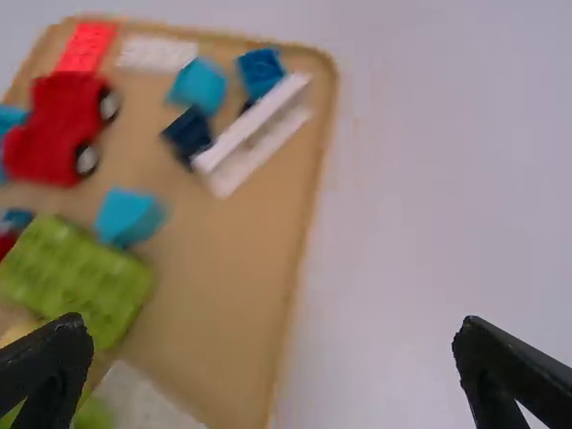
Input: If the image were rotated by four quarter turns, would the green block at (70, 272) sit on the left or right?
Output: left
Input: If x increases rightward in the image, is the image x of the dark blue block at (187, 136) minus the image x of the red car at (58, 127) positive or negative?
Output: positive
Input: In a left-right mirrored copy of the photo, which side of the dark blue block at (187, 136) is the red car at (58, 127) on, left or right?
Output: right
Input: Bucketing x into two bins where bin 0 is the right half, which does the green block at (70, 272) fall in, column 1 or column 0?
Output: column 1
